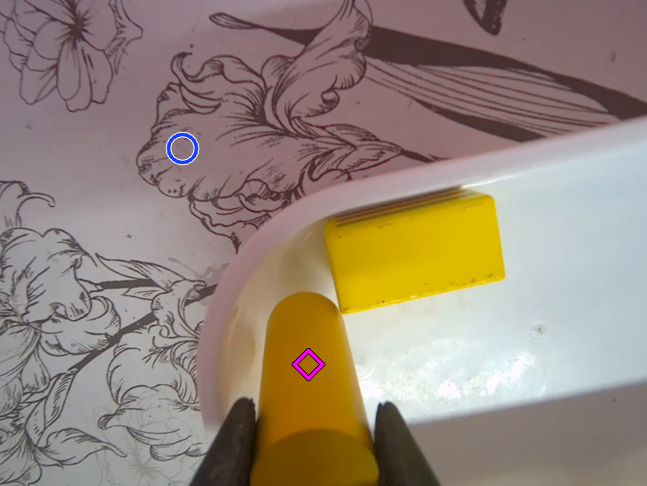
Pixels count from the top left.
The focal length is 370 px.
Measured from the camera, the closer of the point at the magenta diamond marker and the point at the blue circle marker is the point at the magenta diamond marker.
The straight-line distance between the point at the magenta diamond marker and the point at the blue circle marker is 97 millimetres.
